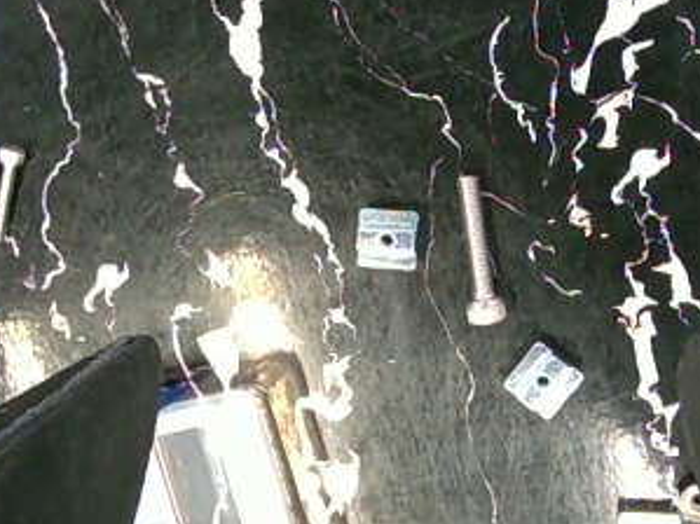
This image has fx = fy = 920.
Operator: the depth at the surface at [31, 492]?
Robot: Roughly 0.106 metres.
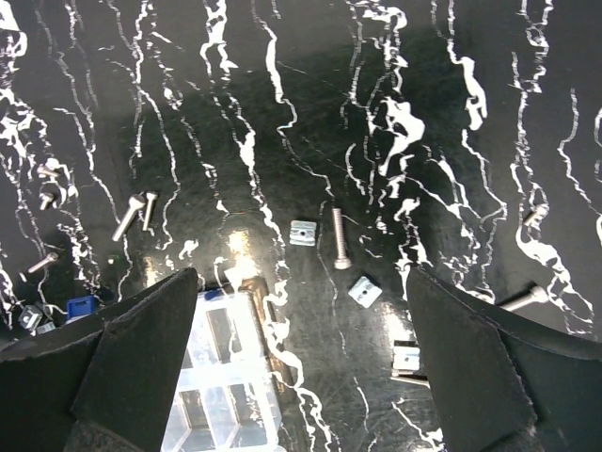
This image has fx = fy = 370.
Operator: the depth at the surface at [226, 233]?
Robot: Roughly 0.318 metres.
